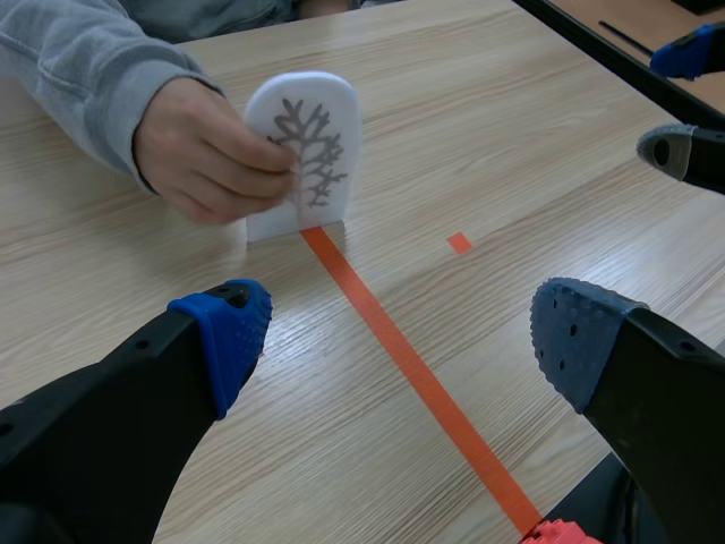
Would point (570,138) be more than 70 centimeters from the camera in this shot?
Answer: no
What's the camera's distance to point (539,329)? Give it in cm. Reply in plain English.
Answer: The camera sees point (539,329) at a depth of 12.1 centimeters.
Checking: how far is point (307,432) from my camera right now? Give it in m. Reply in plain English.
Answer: The range from the camera to point (307,432) is 0.307 meters.
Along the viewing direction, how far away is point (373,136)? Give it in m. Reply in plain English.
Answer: Looking through the camera, point (373,136) is about 0.487 meters away.
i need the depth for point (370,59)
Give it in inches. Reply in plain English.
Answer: Point (370,59) appears at a camera distance of 22.4 inches.
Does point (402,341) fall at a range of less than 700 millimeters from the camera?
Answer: yes
